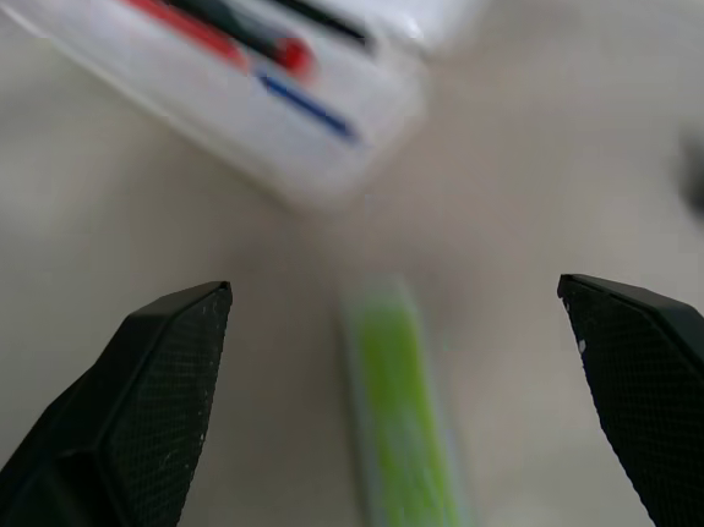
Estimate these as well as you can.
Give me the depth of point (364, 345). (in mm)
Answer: 165 mm
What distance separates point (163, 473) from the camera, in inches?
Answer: 2.7 in
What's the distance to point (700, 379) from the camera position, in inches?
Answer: 2.4 in
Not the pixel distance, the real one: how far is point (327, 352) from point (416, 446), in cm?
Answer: 4.1 cm
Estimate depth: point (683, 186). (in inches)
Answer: 8.0 in
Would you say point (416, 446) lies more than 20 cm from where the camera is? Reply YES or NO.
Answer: NO
